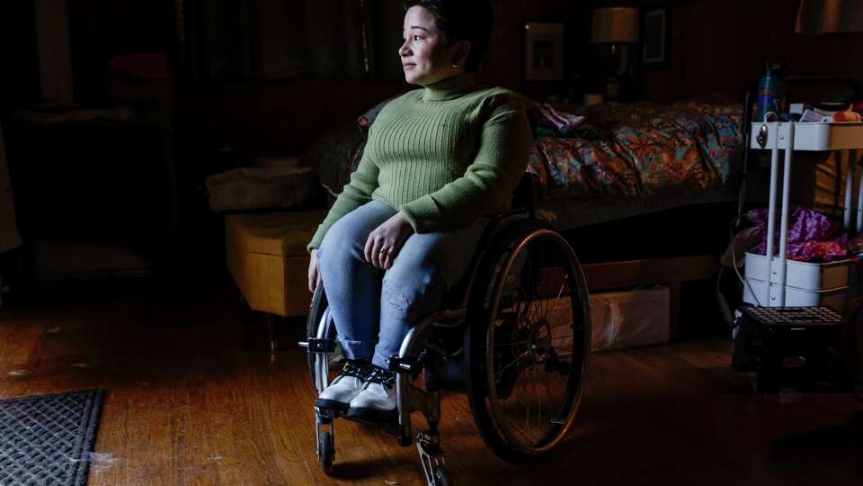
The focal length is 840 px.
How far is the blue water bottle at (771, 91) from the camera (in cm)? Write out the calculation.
Opposite edges: (772, 62), (768, 121)
True span ≈ 18.0 cm
Span in the image = √((772 − 768)² + (121 − 62)²) = 59 px
Distance from the camera = focal length × true span ÷ span in the image = 840 × 18.0 ÷ 59 = 256.3 cm
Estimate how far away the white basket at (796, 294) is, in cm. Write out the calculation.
Opposite edges: (742, 291), (851, 301)
True span ≈ 32.0 cm
Span in the image = √((851 − 742)² + (301 − 291)²) = 109 px
Distance from the camera = focal length × true span ÷ span in the image = 840 × 32.0 ÷ 109 = 246.6 cm
